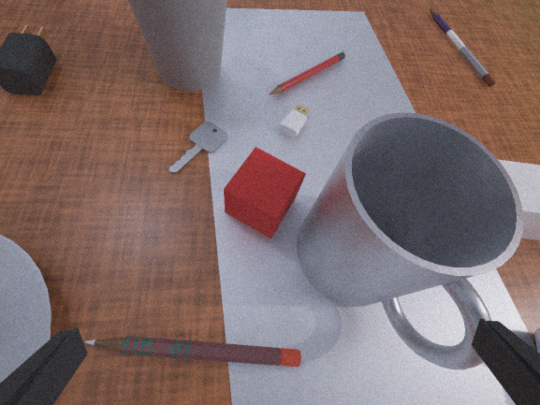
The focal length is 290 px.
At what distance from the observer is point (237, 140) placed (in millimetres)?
247

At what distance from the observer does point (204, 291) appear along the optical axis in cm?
19.1

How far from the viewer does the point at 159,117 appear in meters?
0.25

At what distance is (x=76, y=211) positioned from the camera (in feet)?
0.67

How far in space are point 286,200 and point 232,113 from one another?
12.1cm

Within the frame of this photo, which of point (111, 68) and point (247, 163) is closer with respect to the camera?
point (247, 163)

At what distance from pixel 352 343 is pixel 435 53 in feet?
1.13

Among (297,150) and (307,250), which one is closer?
(307,250)

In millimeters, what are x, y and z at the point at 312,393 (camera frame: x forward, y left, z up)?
(173, -25, -114)

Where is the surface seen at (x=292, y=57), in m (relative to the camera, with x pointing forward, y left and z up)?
(0.304, -0.024, 0.157)

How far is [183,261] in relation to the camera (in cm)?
19.8

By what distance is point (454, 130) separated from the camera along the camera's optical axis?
0.14 meters

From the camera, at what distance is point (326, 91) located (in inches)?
11.30

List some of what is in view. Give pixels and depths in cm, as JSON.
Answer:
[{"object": "mug", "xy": [420, 212], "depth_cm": 18.5}, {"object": "pencil", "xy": [201, 351], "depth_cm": 16.8}, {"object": "plug", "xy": [294, 121], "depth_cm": 25.1}, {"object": "pen", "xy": [308, 73], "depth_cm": 28.5}, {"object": "key", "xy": [201, 142], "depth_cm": 23.8}, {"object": "cup", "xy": [181, 22], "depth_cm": 20.1}]

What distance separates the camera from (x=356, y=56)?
0.32m

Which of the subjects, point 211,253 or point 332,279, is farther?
point 211,253

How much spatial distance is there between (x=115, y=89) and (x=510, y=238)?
300 millimetres

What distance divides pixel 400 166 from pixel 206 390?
0.17 m
